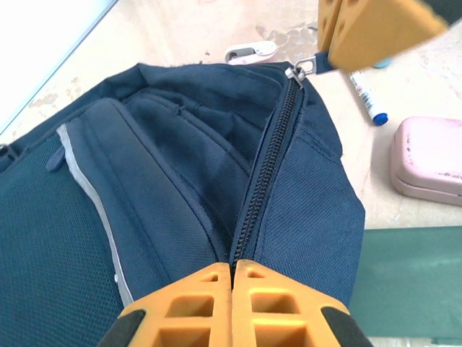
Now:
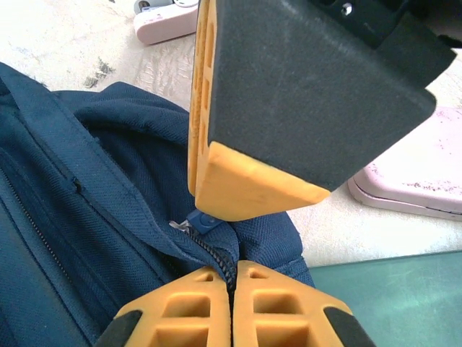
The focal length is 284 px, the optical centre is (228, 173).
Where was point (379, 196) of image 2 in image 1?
[416, 185]
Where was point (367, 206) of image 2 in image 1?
[408, 196]
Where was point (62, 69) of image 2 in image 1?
hidden
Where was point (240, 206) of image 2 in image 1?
moved
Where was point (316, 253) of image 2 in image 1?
[364, 228]
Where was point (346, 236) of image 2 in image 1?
[390, 218]
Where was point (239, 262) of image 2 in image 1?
on the gripper
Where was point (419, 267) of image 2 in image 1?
[452, 237]
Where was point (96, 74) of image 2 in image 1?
hidden
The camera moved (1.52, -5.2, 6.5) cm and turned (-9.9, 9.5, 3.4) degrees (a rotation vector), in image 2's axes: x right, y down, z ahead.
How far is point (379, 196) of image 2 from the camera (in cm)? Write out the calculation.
Match in image 1: (416, 185)
Lens distortion: small
With the camera's turn undone = (416, 185) rotated by (9.9, -9.5, -3.4) degrees = (355, 128)
Parallax in y = 128 − 196 = -68 px
Pixels from centre = 128 − 173 = -45 px
Depth = (focal length × move down − pixels from centre × move ahead) ÷ parallax = (284 × (-5.2) − (-45) × 6.5) ÷ (-68) = (-1476.8 − (-292.5)) ÷ (-68) = -1184.3 ÷ (-68) = 17.4 cm
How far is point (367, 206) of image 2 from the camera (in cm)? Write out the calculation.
Match in image 1: (408, 196)
Lens distortion: small
With the camera's turn undone = (408, 196) rotated by (9.9, -9.5, -3.4) degrees = (348, 138)
Parallax in y = 138 − 206 = -68 px
Pixels from centre = 138 − 173 = -35 px
Depth = (focal length × move down − pixels from centre × move ahead) ÷ parallax = (284 × (-5.2) − (-35) × 6.5) ÷ (-68) = (-1476.8 − (-227.5)) ÷ (-68) = -1249.3 ÷ (-68) = 18.4 cm
